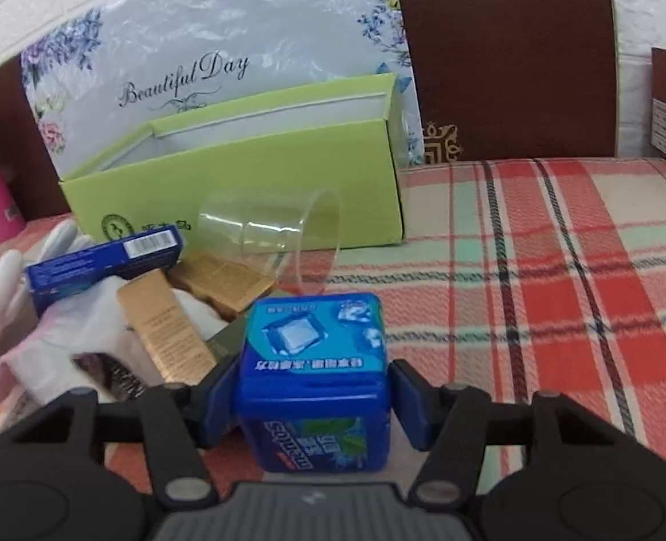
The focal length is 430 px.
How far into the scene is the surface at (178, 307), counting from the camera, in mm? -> 185 millimetres
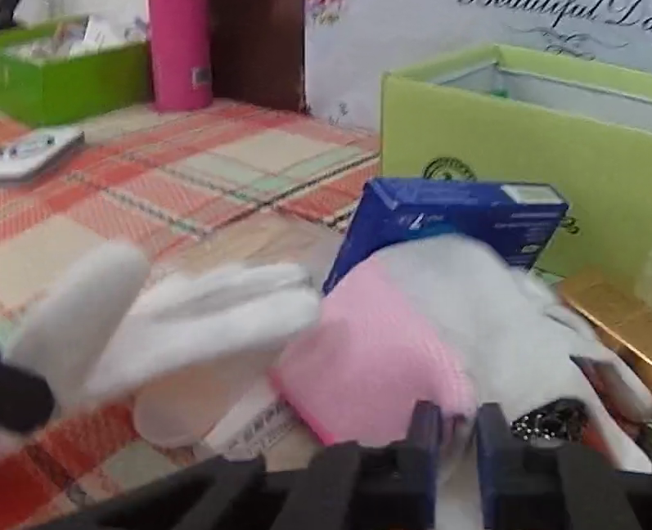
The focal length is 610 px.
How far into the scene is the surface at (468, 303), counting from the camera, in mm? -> 199 millimetres
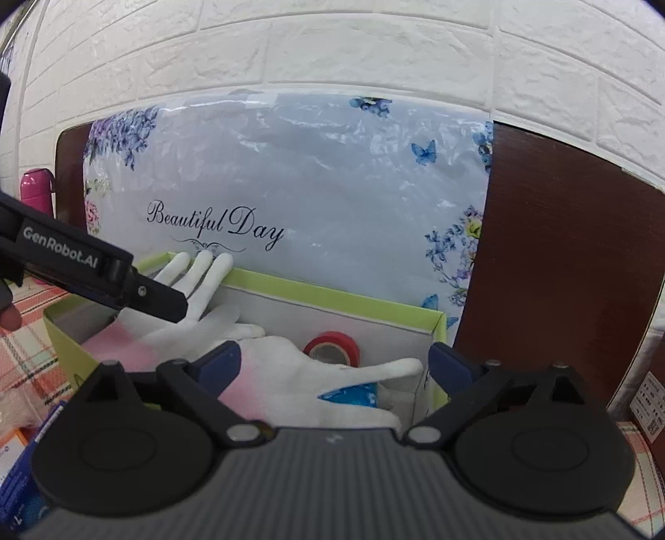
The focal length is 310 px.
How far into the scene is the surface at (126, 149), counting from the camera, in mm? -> 281 millimetres
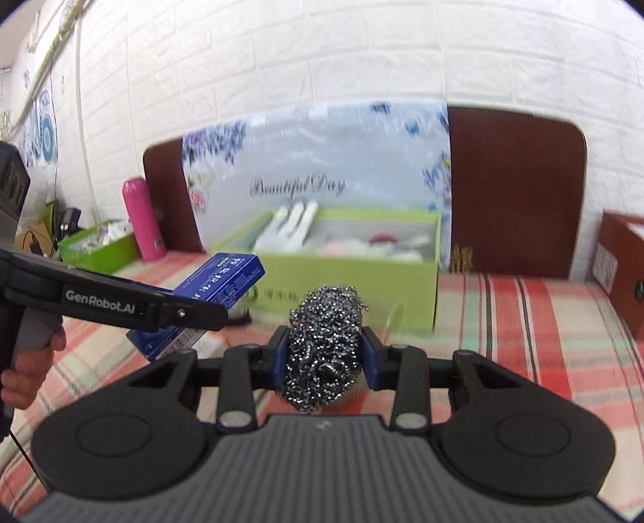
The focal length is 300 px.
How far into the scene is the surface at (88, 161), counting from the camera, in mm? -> 716 millimetres
